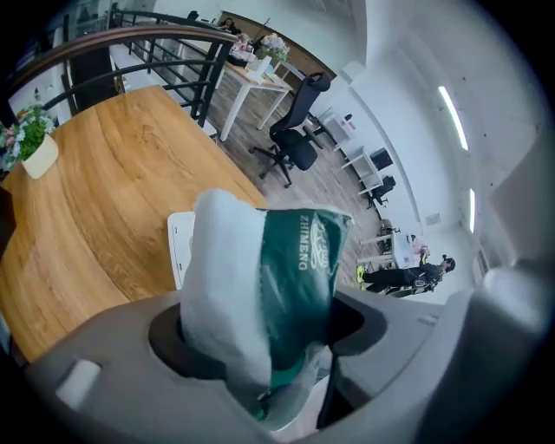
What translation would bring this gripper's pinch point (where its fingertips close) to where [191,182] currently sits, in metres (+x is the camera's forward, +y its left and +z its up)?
(0.201, 0.229, 0.154)

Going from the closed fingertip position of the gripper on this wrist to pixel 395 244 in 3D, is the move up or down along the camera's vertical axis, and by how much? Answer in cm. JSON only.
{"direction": "down", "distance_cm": 33.6}

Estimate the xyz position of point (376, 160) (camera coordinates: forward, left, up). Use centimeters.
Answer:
(275.4, -270.9, 156.2)

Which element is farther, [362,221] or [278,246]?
[362,221]

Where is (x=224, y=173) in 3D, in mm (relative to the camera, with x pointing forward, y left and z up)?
(376, 153, 145)

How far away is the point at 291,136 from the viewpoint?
1.25m

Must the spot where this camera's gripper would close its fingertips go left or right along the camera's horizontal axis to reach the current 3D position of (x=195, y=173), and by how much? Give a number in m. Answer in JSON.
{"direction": "left", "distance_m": 0.226}

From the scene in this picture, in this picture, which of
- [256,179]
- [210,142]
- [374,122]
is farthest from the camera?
[374,122]

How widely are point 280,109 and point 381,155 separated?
107.75 inches

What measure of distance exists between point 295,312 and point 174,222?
0.27 meters

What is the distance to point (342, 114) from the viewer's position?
9.646ft

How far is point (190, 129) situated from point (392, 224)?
546.0 cm

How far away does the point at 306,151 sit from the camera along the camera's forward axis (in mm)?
1313

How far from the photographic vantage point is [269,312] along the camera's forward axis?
0.248ft

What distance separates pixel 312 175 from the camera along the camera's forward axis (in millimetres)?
2160

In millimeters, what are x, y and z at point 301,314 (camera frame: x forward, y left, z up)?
(74, -18, -62)

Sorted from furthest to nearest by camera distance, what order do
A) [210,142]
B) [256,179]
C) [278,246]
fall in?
[256,179] > [210,142] > [278,246]

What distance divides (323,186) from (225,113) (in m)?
1.97

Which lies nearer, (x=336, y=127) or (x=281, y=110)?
(x=281, y=110)

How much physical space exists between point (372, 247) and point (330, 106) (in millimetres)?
4100

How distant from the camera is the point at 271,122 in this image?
2.00 metres

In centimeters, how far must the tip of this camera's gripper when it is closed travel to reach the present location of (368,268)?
312.3

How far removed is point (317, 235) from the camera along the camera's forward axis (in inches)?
3.07

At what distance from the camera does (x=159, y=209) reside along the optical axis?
0.817 feet

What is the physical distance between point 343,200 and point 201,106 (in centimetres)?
281.1

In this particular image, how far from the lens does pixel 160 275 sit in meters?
0.22

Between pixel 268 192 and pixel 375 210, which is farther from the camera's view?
pixel 375 210
